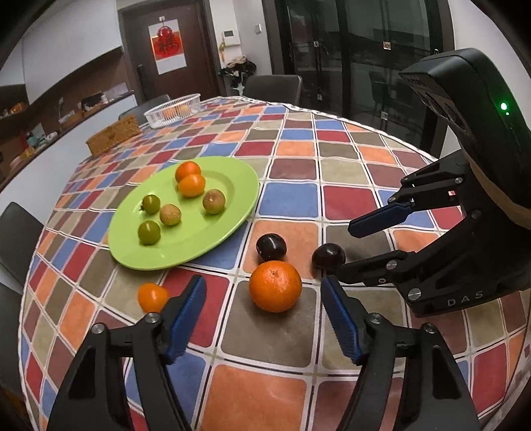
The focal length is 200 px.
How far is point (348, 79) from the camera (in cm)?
108.4
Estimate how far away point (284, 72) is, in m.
1.519
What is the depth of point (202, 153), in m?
0.389
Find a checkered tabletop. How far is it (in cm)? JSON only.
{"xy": [348, 199], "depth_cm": 23.7}
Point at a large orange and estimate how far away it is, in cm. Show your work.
Position in the image: (274, 285)
Edge pixels: (249, 286), (301, 286)
Size in the image = 301 - 249 = 52 px
True size ≈ 3.8 cm
Depth = focal length * true size / size in the image = 200 * 3.8 / 52 = 14.6 cm
